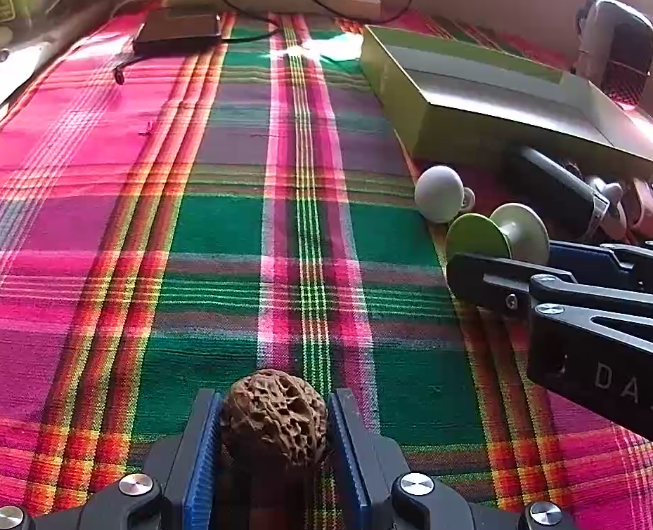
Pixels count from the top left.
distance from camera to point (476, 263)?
Roughly 5.9 in
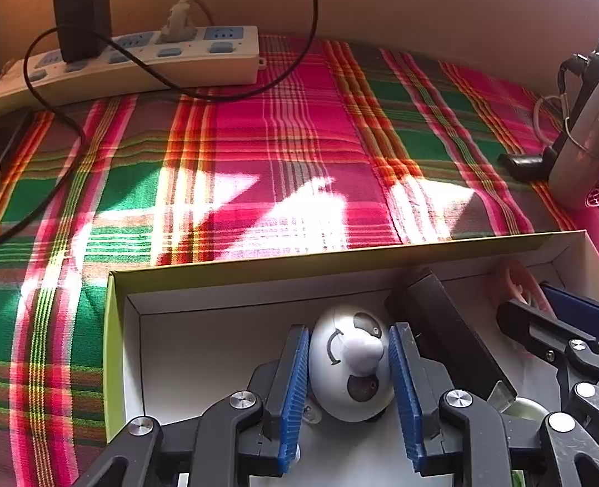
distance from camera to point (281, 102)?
Roughly 9.2 in
